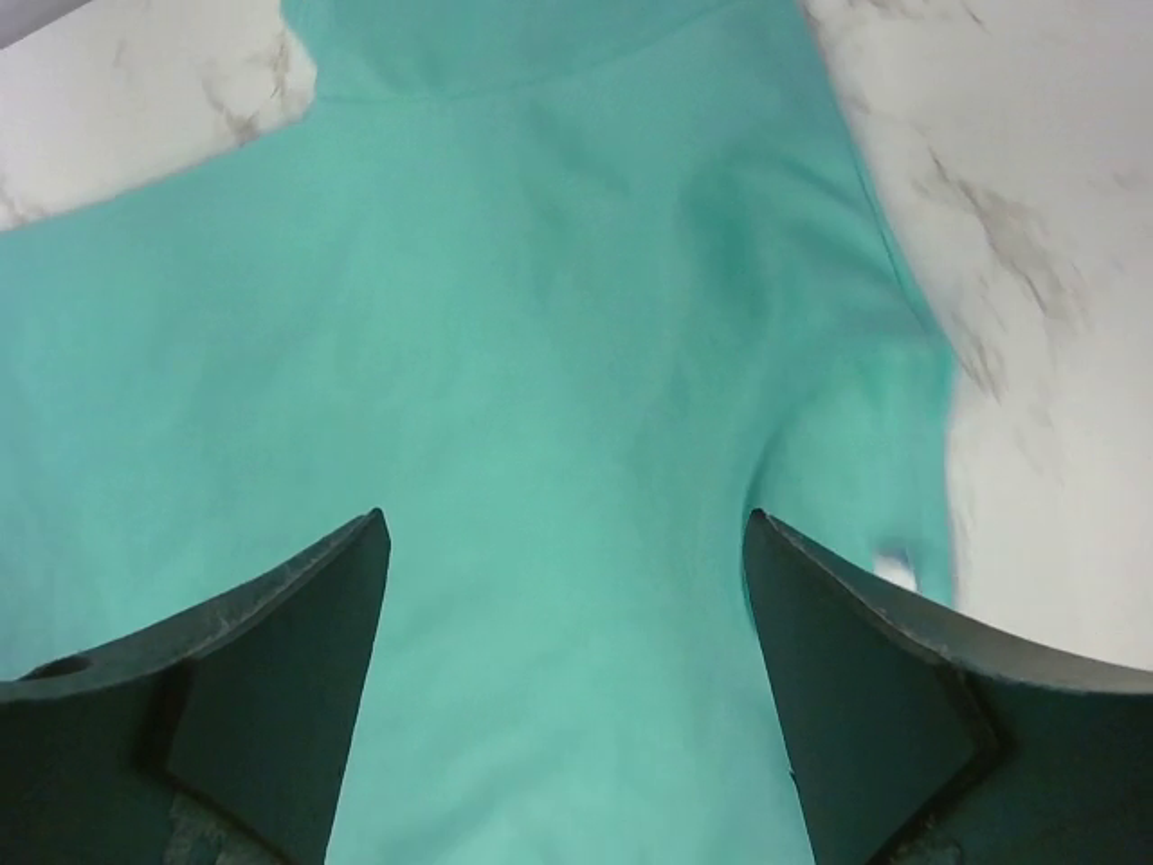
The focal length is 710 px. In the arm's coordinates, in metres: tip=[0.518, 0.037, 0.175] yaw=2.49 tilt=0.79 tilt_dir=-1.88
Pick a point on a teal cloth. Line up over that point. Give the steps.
Teal cloth: pixel (562, 296)
Where the gripper would land: (684, 437)
Error right in the picture: about -0.050 m
Error up in the picture: about 0.057 m
Picture right, in the arm's axes = (cos(yaw), sin(yaw)) = (cos(2.49), sin(2.49)) = (-0.795, 0.606)
Picture up, in the arm's axes = (-sin(yaw), cos(yaw)) = (-0.606, -0.795)
Move = error right * picture right + error up * picture up = -0.050 * (-0.795, 0.606) + 0.057 * (-0.606, -0.795) = (0.005, -0.076) m
Goal = tip + move = (0.518, 0.037) + (0.005, -0.076) = (0.523, -0.039) m
Length of the move = sqrt(0.005^2 + (-0.076)^2) = 0.076 m
Already lined up (within 0.02 m)? 0.076 >= 0.02, so no
